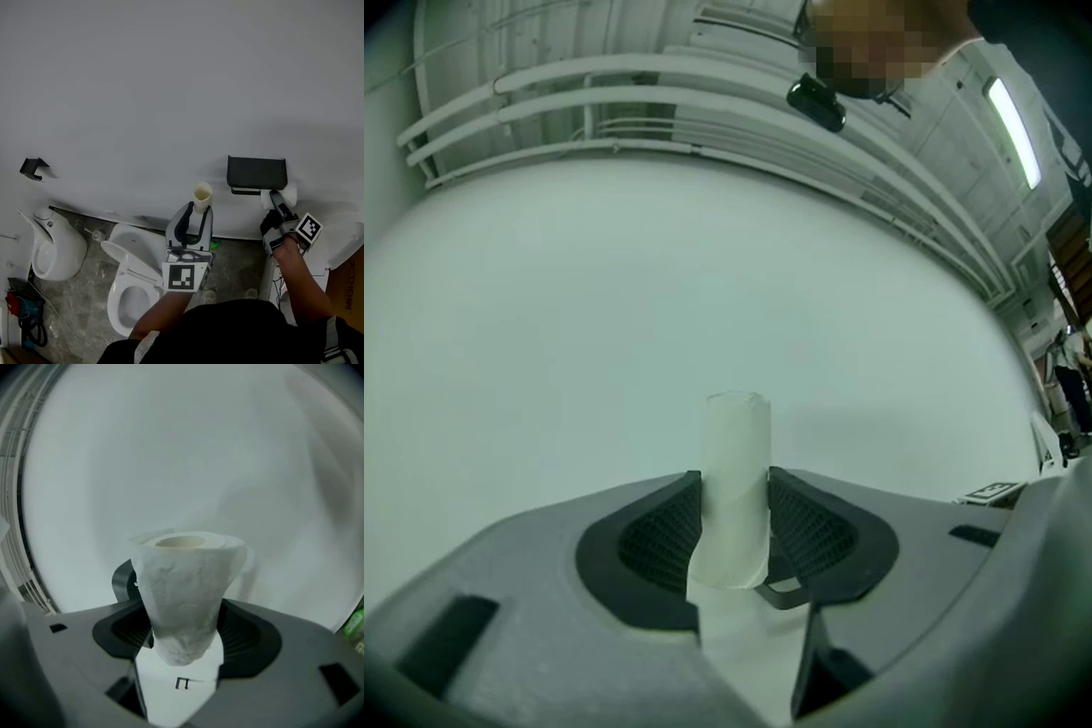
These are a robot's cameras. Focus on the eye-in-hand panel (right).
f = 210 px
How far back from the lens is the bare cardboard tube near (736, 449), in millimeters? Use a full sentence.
The z-distance from the camera to the bare cardboard tube near (736, 449) is 106mm.
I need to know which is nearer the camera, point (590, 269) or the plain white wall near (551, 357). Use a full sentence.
Between the plain white wall near (551, 357) and point (590, 269), the nearer to the camera turns out to be the plain white wall near (551, 357).
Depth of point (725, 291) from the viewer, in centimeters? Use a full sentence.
The depth of point (725, 291) is 43.2cm.
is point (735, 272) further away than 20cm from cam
Yes
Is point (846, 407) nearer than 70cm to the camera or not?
Yes
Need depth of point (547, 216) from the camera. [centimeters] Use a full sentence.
The camera is separated from point (547, 216) by 43.0cm.
